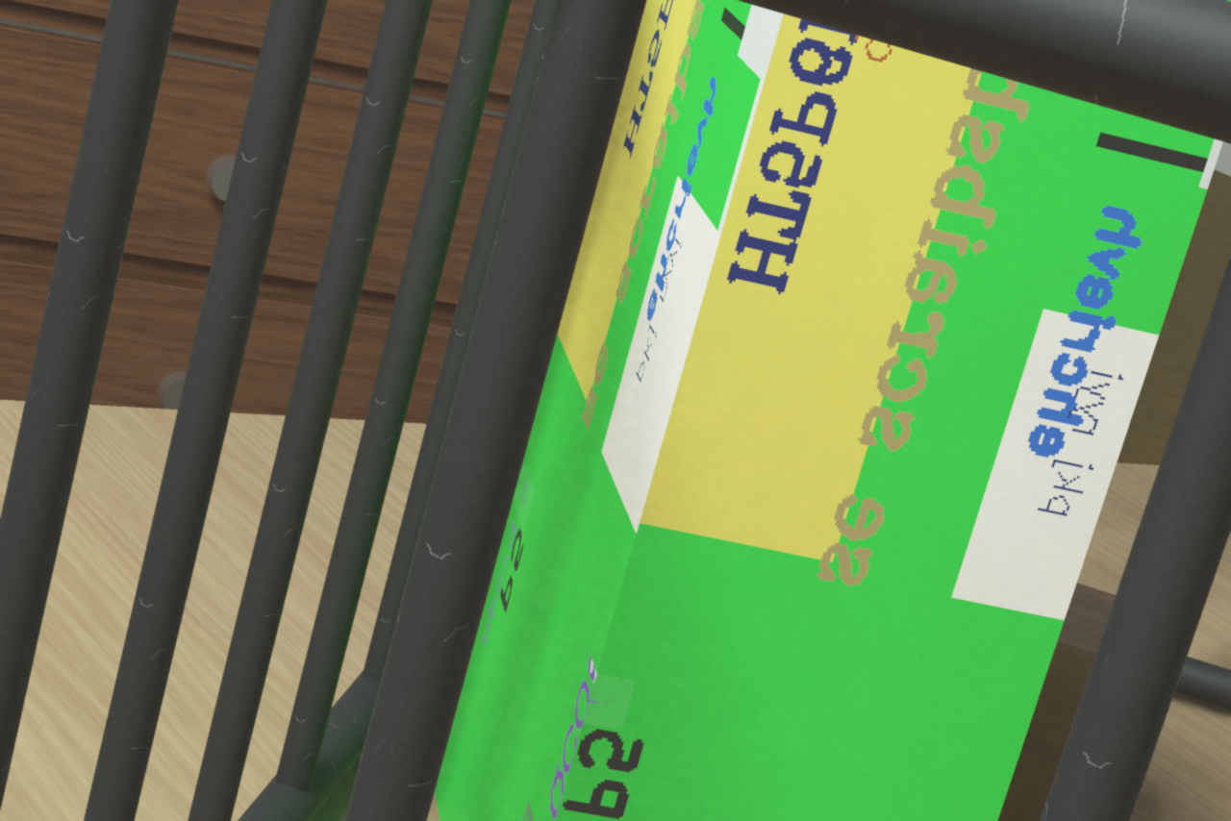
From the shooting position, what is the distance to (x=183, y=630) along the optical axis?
49.0cm

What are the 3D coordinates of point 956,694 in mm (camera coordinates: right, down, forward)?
(46, 38, 363)

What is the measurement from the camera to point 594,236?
41.6cm

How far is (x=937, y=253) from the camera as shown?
34.3 cm

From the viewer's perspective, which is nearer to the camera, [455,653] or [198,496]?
[455,653]

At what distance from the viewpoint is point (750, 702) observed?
0.359m

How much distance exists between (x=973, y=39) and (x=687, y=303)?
0.176m

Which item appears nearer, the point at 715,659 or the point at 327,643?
the point at 715,659

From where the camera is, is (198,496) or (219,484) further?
(219,484)

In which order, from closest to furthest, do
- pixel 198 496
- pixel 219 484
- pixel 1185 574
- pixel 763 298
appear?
1. pixel 1185 574
2. pixel 198 496
3. pixel 763 298
4. pixel 219 484

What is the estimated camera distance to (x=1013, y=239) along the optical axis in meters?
0.344

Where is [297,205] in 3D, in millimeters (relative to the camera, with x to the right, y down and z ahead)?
(-190, -123, 1618)

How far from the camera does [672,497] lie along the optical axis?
34.8 centimetres

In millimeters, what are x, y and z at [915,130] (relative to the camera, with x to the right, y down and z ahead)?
(37, -35, 337)

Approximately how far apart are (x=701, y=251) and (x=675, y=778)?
0.233 ft

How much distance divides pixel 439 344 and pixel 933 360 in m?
1.346

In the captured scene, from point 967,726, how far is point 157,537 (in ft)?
0.395

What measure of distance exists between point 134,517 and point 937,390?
235mm

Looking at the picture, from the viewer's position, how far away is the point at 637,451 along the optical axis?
1.175 feet

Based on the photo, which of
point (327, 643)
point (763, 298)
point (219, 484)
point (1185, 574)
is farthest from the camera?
point (219, 484)

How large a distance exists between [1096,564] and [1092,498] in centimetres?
33.3

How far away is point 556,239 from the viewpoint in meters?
0.182

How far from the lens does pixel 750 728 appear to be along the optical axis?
0.360m
